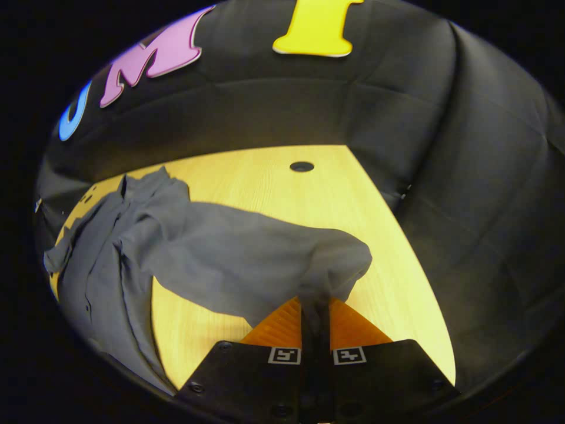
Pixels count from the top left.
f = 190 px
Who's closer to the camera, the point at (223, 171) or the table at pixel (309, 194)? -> the table at pixel (309, 194)
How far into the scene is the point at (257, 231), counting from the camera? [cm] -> 23.7 centimeters
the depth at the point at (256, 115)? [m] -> 0.401 meters
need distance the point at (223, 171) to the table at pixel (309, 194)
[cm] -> 21.6 centimeters
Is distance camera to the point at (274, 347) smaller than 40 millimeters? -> no
